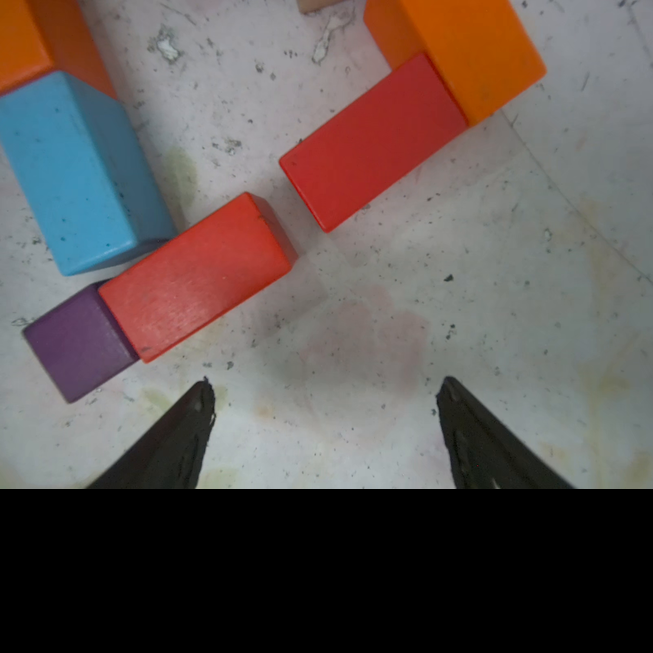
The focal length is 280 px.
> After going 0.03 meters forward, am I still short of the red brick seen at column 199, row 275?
no
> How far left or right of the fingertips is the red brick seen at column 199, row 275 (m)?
Centering the tool tip on the red brick seen at column 199, row 275 calls for a sideways translation of 0.043 meters left.
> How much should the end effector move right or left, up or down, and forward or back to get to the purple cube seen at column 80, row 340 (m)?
Seen from the gripper's frame, the fingertips reach the purple cube seen at column 80, row 340 by moving 0.084 meters left, 0.017 meters up and 0.007 meters forward.
